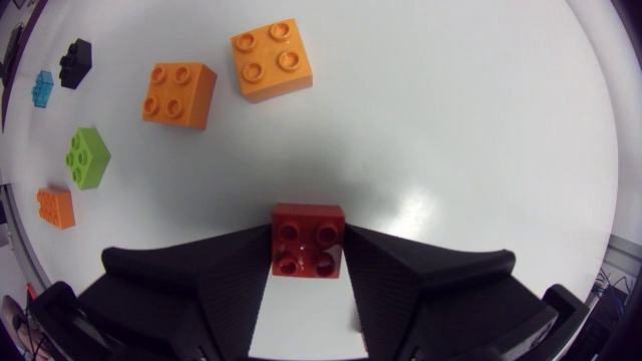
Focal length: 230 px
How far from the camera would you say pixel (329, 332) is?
12.1 cm
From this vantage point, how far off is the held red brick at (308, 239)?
12.6 cm
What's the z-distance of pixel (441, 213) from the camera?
11.4 cm
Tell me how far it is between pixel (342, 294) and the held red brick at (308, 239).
3.9 cm
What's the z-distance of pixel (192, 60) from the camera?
10.7 cm
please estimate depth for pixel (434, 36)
10.5 cm
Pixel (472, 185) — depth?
11.3 cm
